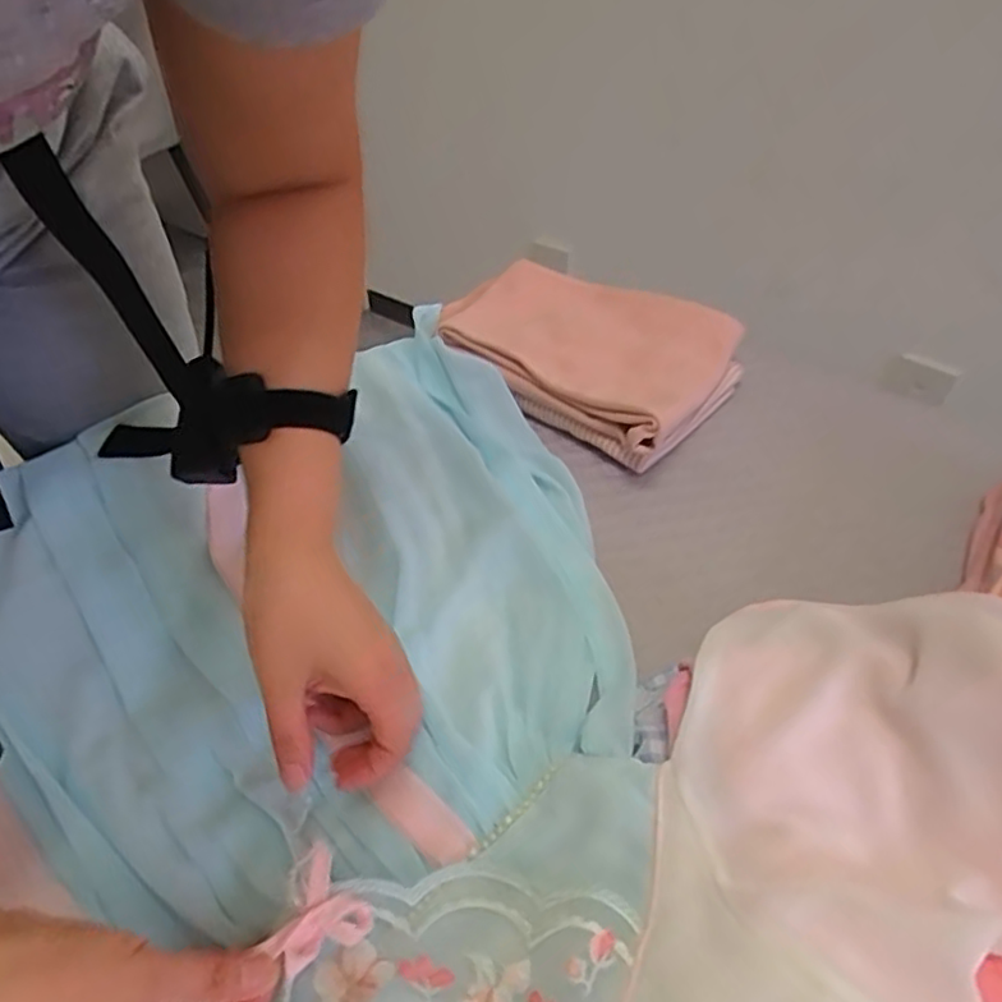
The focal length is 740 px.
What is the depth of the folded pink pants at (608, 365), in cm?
69.7
